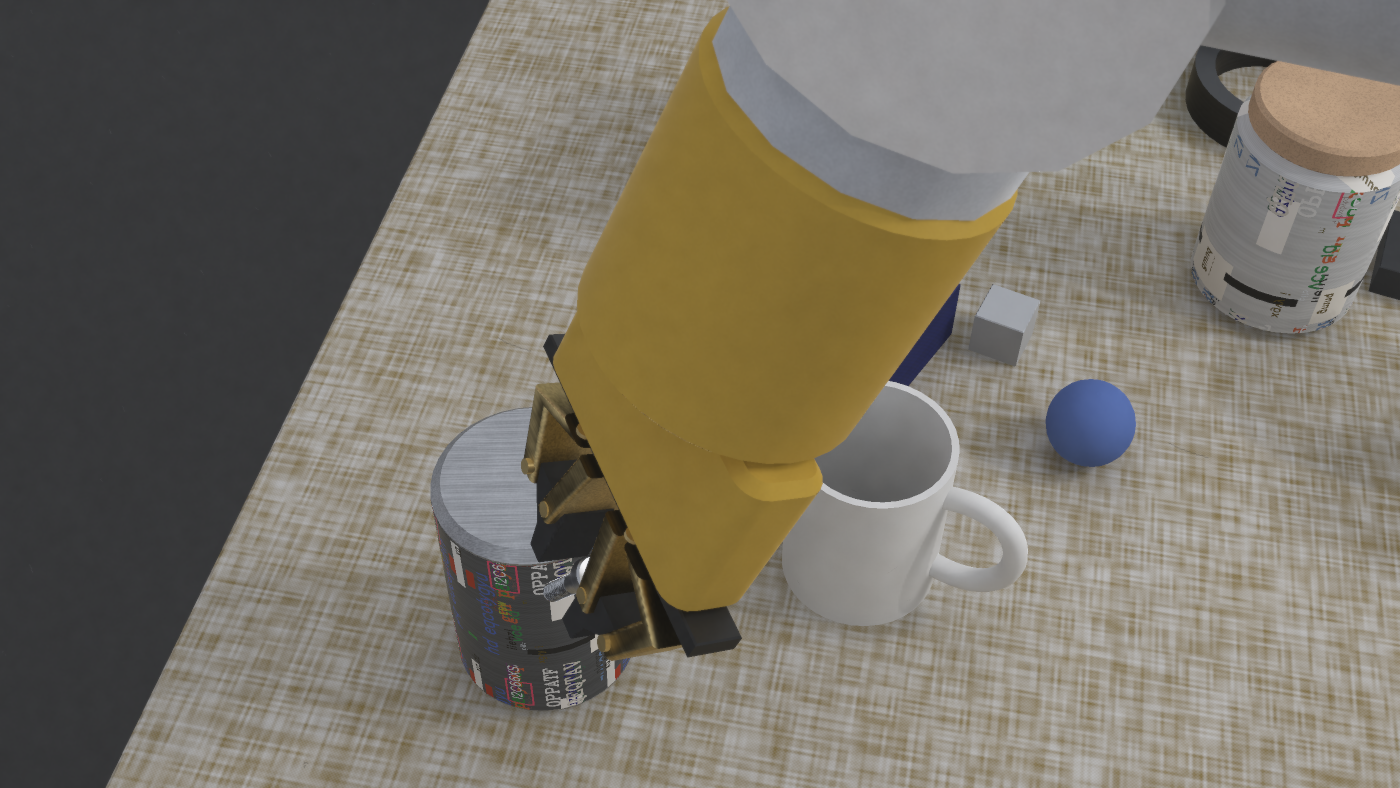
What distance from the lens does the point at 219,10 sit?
87.74 inches

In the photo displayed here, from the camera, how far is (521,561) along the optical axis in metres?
0.574

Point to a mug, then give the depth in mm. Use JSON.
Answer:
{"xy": [896, 539], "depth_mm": 639}

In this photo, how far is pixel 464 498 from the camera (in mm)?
588

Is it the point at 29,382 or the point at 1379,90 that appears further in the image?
the point at 29,382

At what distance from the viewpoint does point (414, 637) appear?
2.225ft

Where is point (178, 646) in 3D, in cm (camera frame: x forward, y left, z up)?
(67.4, 21.7, -10.5)

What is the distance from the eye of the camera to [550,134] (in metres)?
0.894

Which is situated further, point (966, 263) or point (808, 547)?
point (808, 547)

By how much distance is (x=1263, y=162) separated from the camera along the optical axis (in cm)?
73.5

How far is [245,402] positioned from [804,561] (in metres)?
1.216

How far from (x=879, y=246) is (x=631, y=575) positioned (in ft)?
0.427

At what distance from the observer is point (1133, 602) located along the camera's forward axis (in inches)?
27.30

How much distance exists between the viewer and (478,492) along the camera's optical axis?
1.937 ft

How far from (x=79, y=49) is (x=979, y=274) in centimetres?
170.7

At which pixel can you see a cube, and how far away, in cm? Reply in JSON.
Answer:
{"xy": [1003, 325], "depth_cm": 76.7}

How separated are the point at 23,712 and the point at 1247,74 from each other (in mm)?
1205

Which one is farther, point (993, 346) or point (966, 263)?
point (993, 346)

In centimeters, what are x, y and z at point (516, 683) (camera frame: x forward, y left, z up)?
(63.7, 7.2, -11.4)
